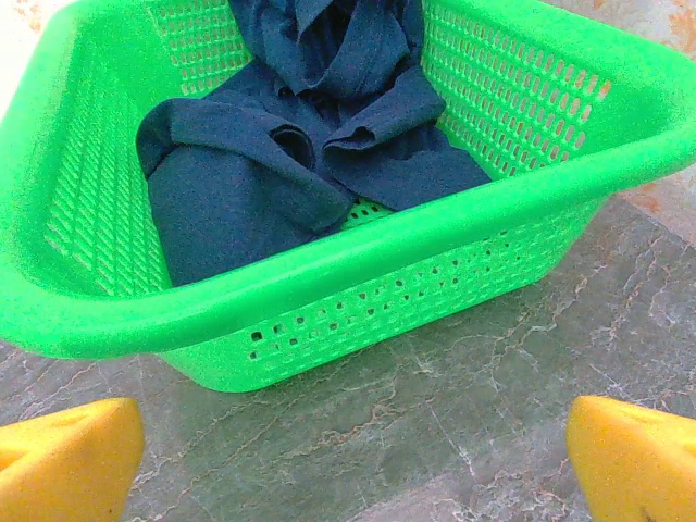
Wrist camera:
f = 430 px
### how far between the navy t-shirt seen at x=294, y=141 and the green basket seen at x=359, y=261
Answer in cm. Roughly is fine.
15 centimetres

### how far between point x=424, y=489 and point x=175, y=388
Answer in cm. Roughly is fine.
11 centimetres

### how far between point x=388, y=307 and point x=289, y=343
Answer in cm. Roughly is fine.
4 centimetres

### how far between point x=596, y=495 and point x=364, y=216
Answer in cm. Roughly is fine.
19 centimetres

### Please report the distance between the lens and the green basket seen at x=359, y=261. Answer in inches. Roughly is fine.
4 inches

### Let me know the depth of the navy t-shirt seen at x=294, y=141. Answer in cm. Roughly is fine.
24 centimetres

